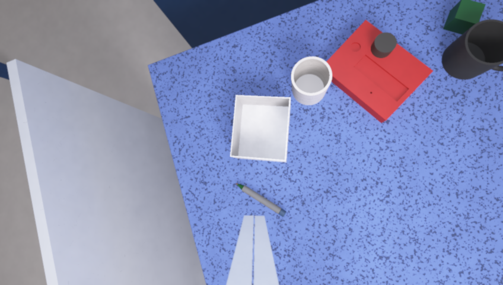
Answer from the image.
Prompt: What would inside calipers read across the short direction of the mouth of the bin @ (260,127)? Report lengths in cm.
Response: 10

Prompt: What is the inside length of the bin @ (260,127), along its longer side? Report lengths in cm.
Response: 12

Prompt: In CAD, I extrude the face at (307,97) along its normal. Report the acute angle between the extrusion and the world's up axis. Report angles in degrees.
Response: 90

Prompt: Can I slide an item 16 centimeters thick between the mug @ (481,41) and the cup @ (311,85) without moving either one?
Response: yes

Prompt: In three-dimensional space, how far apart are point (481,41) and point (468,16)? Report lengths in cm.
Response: 6

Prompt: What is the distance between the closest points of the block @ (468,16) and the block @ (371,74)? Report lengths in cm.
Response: 10

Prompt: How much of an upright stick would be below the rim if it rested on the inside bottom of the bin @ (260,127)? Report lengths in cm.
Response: 7

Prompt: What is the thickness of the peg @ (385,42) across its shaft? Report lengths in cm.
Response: 4

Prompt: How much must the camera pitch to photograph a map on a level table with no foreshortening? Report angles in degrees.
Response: 10

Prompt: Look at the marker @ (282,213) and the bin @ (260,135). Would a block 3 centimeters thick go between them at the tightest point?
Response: yes

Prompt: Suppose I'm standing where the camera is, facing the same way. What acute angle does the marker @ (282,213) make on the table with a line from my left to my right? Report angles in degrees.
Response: 31

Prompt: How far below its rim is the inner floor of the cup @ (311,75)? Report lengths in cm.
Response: 8

